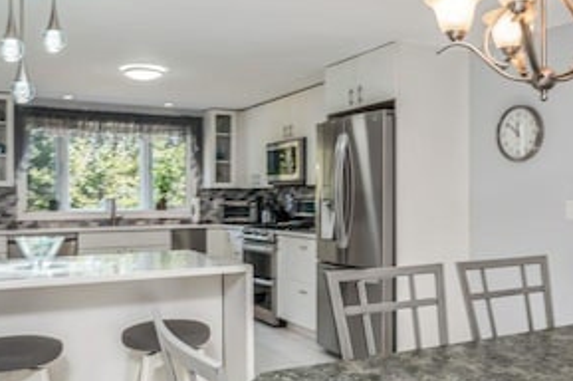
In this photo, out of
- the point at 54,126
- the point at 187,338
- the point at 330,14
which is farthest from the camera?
the point at 54,126

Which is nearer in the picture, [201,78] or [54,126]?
[201,78]

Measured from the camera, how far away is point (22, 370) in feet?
7.36

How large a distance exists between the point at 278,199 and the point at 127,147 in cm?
172

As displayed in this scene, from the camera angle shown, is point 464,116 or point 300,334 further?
point 300,334

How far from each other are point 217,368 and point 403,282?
3.28 meters

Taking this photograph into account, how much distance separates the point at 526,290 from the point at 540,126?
1.83m

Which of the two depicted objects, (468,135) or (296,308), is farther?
(296,308)

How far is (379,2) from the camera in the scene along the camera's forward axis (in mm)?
3273

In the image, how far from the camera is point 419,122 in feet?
13.5

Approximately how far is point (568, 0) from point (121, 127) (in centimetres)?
553

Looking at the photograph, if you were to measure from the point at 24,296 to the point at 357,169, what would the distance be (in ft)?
7.74

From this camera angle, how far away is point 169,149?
6961mm

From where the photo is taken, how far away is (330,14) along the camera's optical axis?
3488mm

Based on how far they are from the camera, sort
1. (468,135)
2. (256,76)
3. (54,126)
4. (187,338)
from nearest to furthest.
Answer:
(187,338)
(468,135)
(256,76)
(54,126)

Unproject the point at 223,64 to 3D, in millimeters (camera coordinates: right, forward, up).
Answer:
(-457, 4695, 917)

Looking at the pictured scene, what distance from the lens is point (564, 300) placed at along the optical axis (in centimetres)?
344

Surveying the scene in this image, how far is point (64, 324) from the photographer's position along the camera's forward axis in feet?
8.69

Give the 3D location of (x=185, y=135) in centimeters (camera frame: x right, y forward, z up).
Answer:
(-111, 700, 59)

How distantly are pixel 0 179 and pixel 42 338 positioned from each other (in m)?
4.05

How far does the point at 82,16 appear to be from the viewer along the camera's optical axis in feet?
11.7

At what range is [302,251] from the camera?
523 centimetres

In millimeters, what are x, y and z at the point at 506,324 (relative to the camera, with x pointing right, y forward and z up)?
(1392, 3756, -847)
